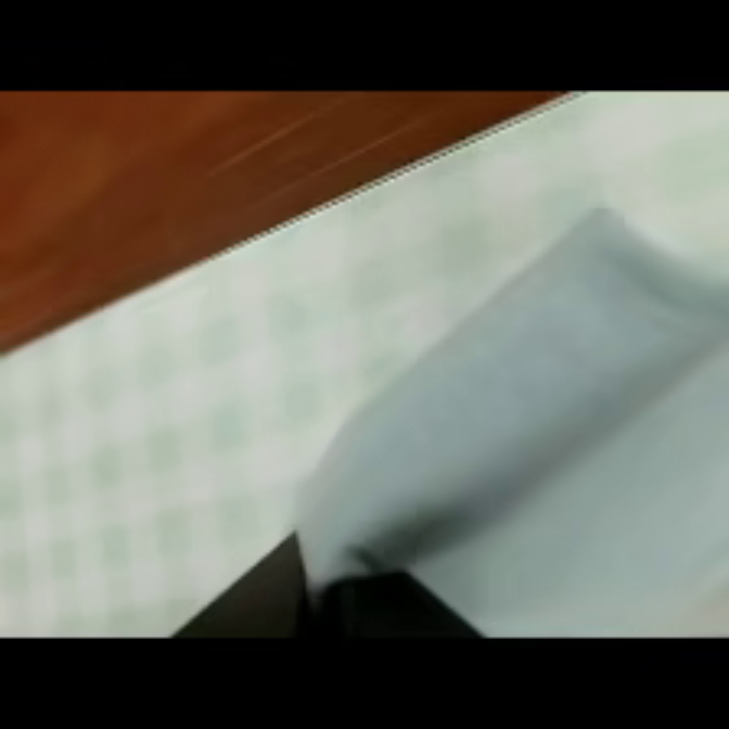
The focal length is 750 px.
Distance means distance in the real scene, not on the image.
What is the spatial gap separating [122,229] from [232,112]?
158 millimetres

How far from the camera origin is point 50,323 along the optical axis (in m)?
0.79

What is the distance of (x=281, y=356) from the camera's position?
0.63m

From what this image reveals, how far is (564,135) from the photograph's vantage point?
515 millimetres

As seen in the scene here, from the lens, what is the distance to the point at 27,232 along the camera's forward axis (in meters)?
0.71

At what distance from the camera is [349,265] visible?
600 millimetres

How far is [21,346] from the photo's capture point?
0.82 m

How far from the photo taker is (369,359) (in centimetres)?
58.6

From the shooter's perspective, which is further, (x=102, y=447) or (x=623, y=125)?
(x=102, y=447)

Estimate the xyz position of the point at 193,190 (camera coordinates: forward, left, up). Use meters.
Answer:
(0.652, 0.107, 0.188)

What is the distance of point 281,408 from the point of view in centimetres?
62.7

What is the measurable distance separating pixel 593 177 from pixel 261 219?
0.900 ft

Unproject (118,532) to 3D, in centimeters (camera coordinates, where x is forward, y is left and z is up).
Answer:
(71.5, 18.9, -12.2)

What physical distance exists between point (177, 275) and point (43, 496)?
0.904ft

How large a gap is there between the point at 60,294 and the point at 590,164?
0.52 meters

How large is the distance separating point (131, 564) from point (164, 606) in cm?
5.4

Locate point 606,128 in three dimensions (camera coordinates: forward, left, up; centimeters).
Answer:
(49.9, -19.4, 18.5)

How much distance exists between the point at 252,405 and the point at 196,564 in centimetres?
15.2

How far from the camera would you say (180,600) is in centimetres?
67.0
